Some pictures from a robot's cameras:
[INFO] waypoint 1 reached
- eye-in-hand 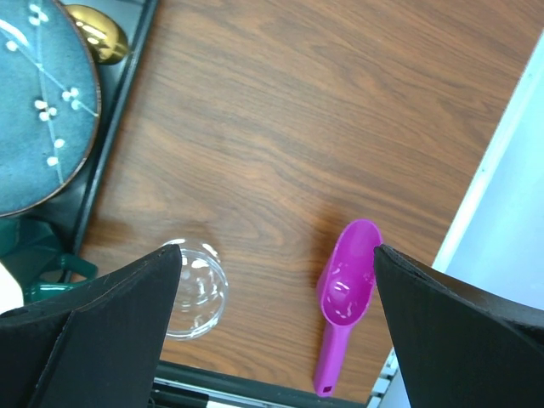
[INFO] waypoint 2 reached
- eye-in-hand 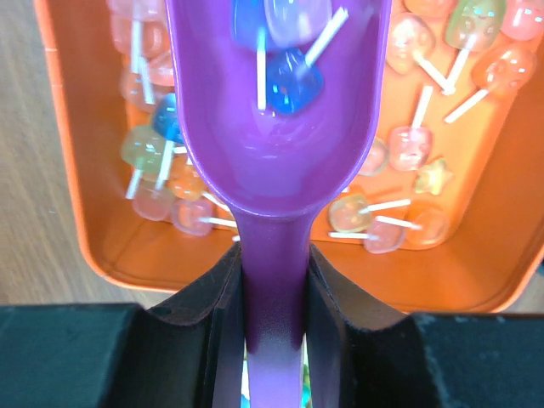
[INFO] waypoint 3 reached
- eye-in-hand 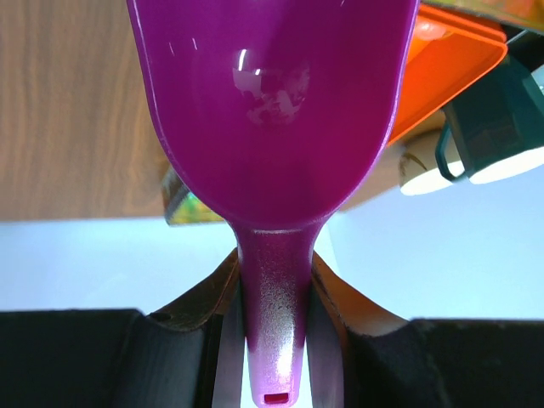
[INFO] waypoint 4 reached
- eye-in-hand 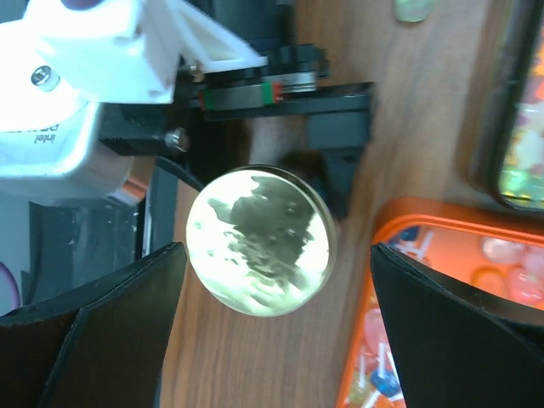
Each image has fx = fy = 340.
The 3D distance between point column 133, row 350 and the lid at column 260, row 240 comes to 91 mm.
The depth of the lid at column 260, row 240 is 179 mm.
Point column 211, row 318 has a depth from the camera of 282 mm.
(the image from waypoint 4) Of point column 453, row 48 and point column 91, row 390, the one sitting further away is point column 453, row 48.
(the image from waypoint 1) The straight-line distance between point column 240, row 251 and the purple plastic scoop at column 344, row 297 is 129 mm.
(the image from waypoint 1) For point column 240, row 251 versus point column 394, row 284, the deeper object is point column 240, row 251.
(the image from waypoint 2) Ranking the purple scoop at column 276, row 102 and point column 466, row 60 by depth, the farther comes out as point column 466, row 60.
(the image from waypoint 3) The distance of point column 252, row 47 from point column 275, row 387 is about 114 mm.
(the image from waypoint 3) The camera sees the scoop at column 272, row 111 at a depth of 86 mm.
